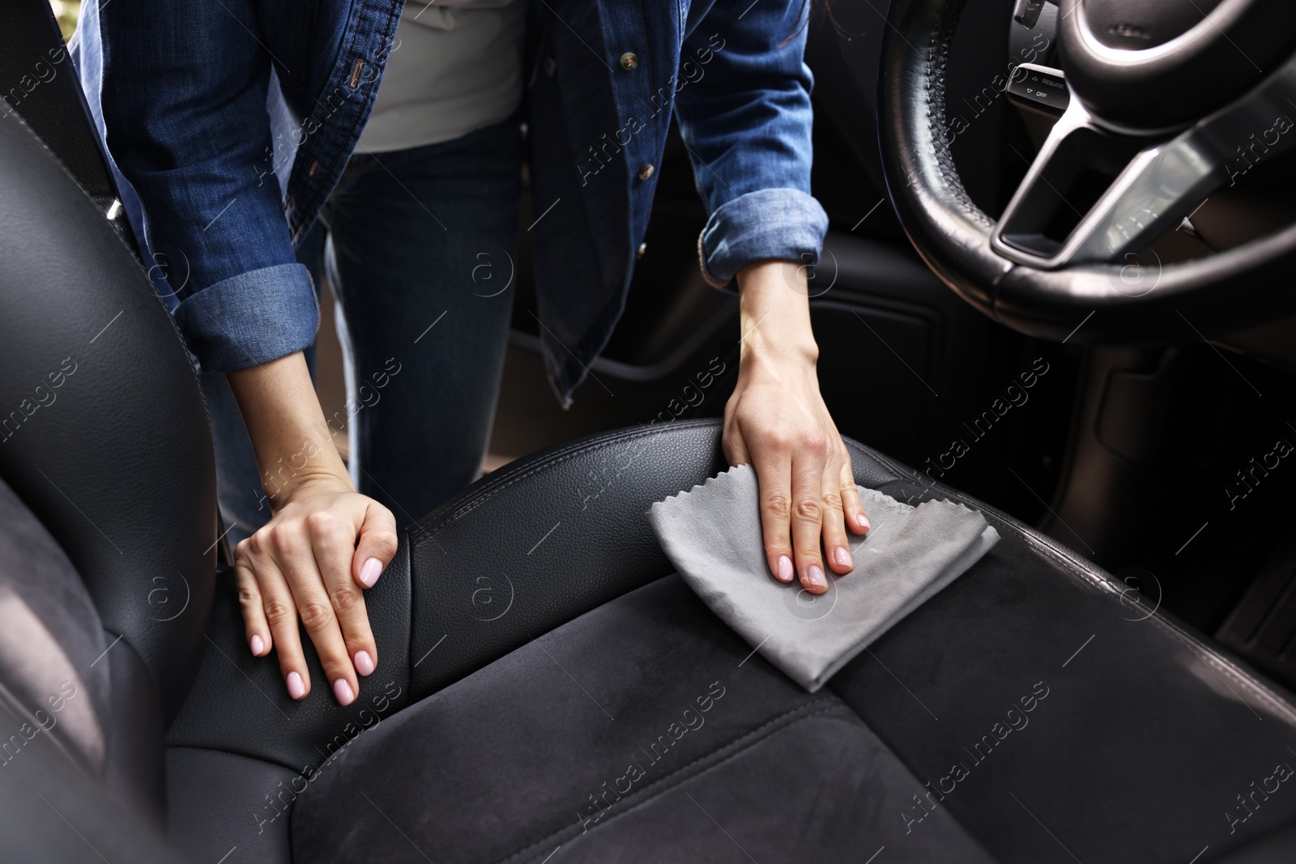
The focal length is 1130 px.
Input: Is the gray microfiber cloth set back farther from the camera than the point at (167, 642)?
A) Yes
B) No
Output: A) Yes
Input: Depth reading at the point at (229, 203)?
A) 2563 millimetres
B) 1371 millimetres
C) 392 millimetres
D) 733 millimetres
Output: D) 733 millimetres
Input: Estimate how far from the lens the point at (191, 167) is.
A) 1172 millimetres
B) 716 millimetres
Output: B) 716 millimetres
